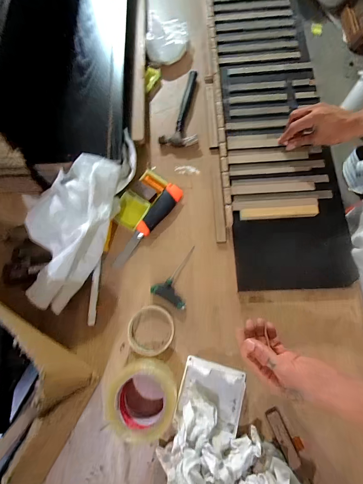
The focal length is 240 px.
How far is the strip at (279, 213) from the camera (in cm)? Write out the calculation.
Edges: (239, 215), (318, 210)
Physical span parallel to the image plane: about 16.1 cm
Span in pixels = sqrt((318 - 239)^2 + (215 - 210)^2) = 79 px
Depth = focal length * physical span / span in pixels = 240 * 16.1 / 79 = 48.9 cm
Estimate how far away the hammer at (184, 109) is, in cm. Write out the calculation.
Edges: (196, 70), (160, 145)
Physical span parallel to the image plane: about 20.1 cm
Span in pixels = sqrt((196 - 160)^2 + (145 - 70)^2) = 83 px
Depth = focal length * physical span / span in pixels = 240 * 20.1 / 83 = 58.1 cm
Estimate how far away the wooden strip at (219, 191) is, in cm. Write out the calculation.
Edges: (214, 150), (221, 243)
Physical span parallel to the image plane: about 20.1 cm
Span in pixels = sqrt((221 - 214)^2 + (243 - 150)^2) = 93 px
Depth = focal length * physical span / span in pixels = 240 * 20.1 / 93 = 51.9 cm
